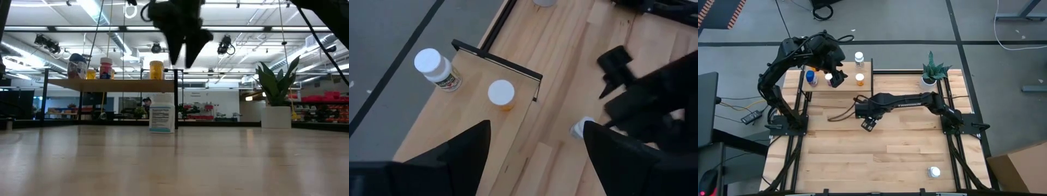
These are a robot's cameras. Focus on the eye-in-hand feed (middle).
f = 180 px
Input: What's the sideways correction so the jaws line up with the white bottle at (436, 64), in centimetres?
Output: Left 15.3 centimetres
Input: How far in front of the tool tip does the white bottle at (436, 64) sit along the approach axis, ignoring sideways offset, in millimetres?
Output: Approx. 188 millimetres
